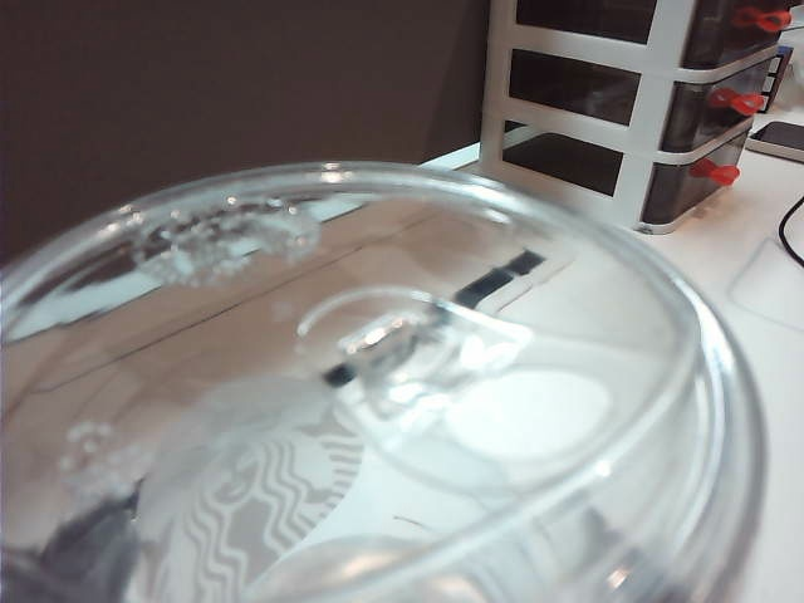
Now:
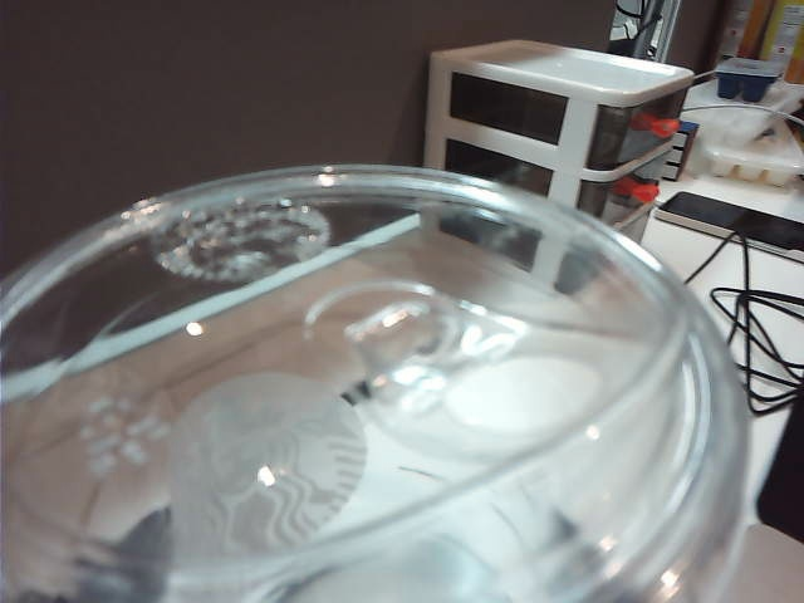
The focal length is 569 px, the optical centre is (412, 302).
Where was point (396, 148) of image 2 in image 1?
[457, 67]
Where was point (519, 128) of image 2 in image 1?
[599, 31]
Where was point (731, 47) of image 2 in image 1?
out of view
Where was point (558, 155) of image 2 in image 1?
[646, 57]
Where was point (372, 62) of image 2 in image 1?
out of view
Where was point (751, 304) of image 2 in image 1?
out of view
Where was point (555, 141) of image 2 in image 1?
[643, 41]
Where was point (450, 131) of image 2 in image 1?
[517, 44]
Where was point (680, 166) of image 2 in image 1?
[770, 96]
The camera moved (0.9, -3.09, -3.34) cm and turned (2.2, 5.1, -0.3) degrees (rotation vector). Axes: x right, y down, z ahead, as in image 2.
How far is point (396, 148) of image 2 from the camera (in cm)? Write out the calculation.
In image 1: (457, 67)
Lens distortion: small
With the camera's turn undone = (457, 67) rotated by (-2.2, -5.1, 0.3) degrees = (407, 93)
Shift in y = 93 - 148 = -55 px
Pixels from centre = 93 - 302 = -209 px
Depth = (focal length * move down - pixels from centre * move ahead) / shift = (569 * (-3.09) - (-209) * (-3.34)) / (-55) = (-1758.21 - 698.06) / (-55) = -2456.27 / (-55) = 44.7 cm
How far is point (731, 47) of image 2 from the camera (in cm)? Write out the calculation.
In image 1: out of view, so can't triangulate
Depth ~ 87.6 cm
